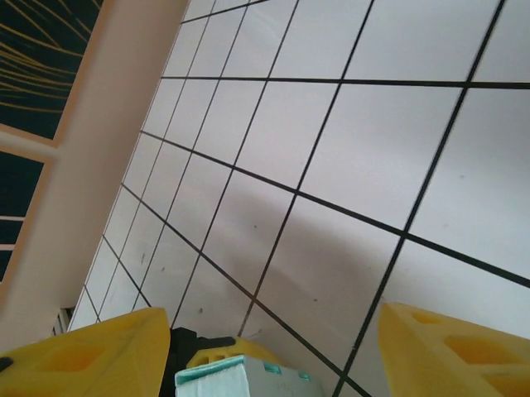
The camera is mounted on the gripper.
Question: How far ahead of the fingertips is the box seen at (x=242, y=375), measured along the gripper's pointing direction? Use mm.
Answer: 36 millimetres

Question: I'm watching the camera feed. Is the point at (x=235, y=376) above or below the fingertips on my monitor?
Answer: below

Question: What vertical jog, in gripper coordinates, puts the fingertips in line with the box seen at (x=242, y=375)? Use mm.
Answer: 74 millimetres down

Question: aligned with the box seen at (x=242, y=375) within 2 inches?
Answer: nope

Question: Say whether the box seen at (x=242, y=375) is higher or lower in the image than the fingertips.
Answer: lower

